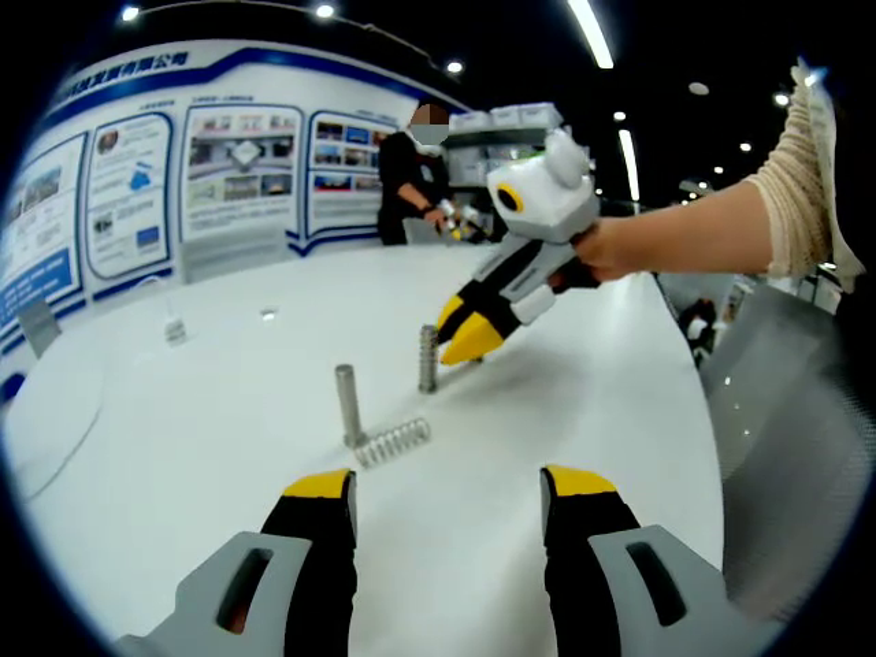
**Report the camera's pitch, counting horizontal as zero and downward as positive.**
~22°

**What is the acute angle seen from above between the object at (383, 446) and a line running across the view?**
~40°

